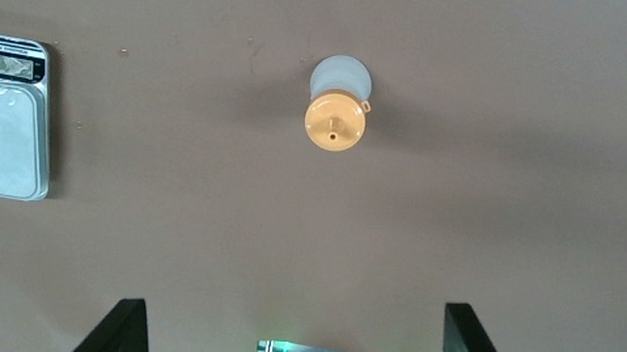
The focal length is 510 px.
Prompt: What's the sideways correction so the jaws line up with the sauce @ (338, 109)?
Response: 0.018 m right

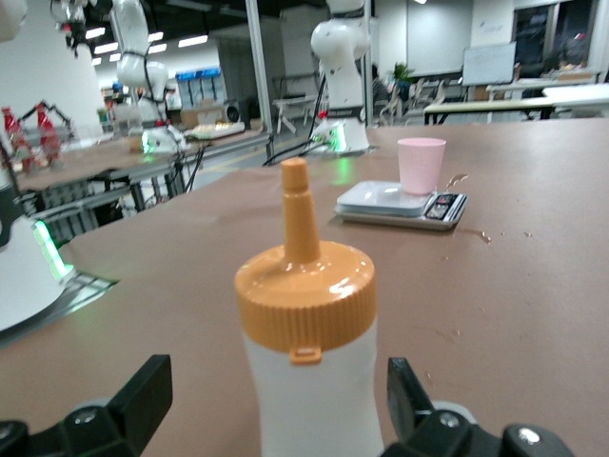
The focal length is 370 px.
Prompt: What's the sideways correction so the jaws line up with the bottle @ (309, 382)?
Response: 0.012 m right

